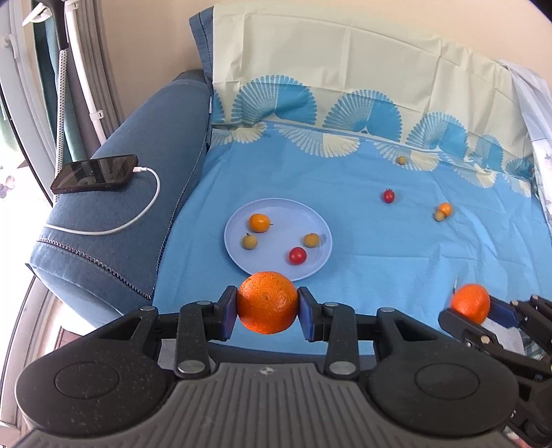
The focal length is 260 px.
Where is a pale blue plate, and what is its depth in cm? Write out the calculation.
Position in the image: (292, 220)
Edges: (225, 229), (331, 247)
Span in the image = √((331 − 225)² + (247 − 229)²) = 108 px
Actual span ≈ 19.0 cm
Depth = focal length × actual span / span in the image = 260 × 19.0 / 108 = 45.7 cm
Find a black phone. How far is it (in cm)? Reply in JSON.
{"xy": [106, 173], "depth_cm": 32.4}
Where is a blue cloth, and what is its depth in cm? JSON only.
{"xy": [399, 258], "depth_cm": 44.9}
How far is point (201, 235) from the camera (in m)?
0.448
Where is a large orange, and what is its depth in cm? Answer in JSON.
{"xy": [267, 302], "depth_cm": 12.0}
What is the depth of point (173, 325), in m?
0.094
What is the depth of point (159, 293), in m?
0.335
